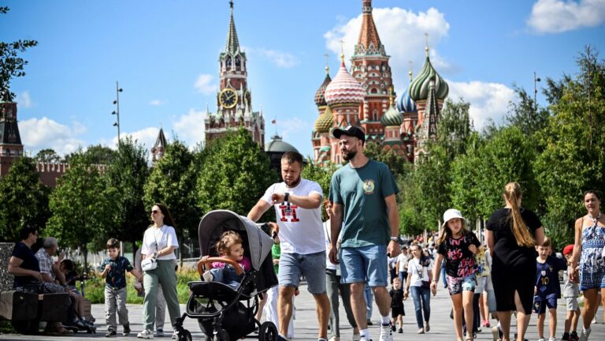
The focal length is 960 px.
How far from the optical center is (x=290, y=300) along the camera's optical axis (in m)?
10.4

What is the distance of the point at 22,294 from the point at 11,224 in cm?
5141

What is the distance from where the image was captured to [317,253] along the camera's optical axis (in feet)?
34.3

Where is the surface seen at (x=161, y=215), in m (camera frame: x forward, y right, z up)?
(13.71, -2.01, -0.65)

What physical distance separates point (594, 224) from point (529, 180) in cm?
4059

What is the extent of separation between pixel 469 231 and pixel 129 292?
17.1 meters

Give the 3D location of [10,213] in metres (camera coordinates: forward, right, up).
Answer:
(65.50, -19.97, -2.94)

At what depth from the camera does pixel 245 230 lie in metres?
10.6

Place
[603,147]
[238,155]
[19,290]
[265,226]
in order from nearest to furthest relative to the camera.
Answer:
[265,226] < [19,290] < [603,147] < [238,155]

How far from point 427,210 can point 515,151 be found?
19.4 meters

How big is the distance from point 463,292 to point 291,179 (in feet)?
8.41

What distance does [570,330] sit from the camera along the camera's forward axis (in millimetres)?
13984

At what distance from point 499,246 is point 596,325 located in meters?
6.49

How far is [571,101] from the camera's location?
36.2 meters

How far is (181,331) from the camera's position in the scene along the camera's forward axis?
993 centimetres

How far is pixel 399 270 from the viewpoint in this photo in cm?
2522

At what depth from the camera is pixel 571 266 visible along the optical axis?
13047 mm

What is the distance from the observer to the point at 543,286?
13.4 meters

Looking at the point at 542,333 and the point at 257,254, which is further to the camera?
the point at 542,333

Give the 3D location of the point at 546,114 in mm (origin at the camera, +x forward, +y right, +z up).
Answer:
(58281, 14841, 3381)

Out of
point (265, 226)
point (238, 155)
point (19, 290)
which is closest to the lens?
point (265, 226)

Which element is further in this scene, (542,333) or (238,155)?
(238,155)
